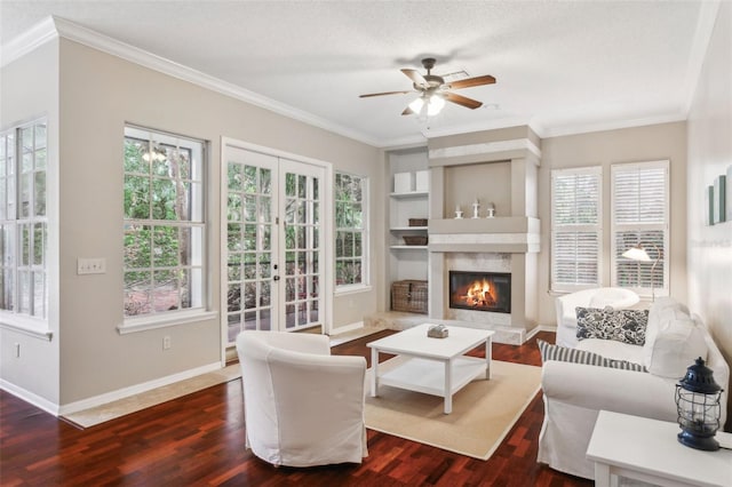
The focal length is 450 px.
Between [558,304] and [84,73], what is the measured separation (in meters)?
4.87

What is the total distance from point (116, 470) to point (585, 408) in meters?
2.65

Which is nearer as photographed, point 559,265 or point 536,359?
point 536,359

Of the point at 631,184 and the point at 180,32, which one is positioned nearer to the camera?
the point at 180,32

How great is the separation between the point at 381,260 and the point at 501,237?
77.7 inches

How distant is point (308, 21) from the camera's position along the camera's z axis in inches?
128

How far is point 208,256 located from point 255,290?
755 millimetres

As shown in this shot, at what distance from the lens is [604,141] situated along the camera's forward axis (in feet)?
19.7

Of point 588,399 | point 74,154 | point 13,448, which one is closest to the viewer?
point 588,399

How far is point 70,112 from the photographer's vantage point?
3389 mm

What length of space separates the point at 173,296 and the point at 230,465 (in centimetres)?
205

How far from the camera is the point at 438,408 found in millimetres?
3525

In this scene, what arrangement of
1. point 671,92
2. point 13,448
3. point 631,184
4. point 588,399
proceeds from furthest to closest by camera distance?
1. point 631,184
2. point 671,92
3. point 13,448
4. point 588,399

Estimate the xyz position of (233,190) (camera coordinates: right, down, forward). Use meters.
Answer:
(-1.39, -0.56, 4.75)

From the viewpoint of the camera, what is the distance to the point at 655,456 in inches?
65.3

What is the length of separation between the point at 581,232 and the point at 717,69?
347cm

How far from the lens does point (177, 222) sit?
4.21 meters

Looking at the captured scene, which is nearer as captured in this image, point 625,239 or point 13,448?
point 13,448

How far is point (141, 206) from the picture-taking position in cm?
394

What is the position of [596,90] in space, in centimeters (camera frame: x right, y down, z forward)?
(243, -161, 475)

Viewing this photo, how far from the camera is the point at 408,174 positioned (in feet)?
23.1

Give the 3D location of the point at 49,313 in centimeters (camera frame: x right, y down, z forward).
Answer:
(-241, 54, 343)

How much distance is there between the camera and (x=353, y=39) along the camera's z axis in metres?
3.52
